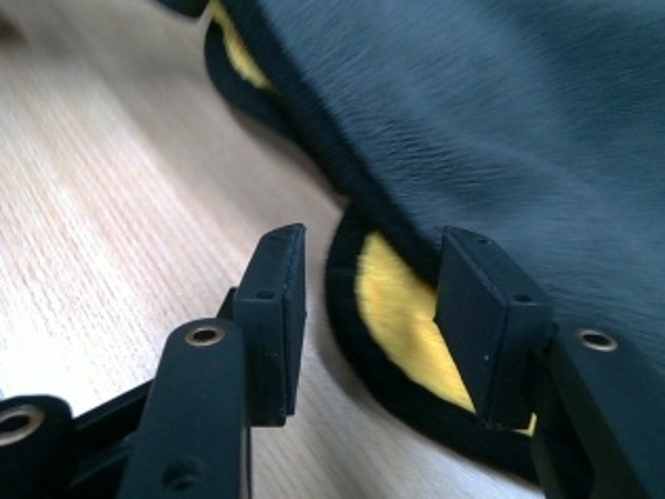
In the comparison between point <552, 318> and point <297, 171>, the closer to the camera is point <552, 318>.
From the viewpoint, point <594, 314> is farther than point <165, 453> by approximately 6 cm.
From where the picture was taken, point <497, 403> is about 8 cm away.
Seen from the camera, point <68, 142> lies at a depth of 15 cm.
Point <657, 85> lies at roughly 16 cm from the camera.
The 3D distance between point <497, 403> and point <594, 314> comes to 5 cm.
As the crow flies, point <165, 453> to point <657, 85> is 19 cm.
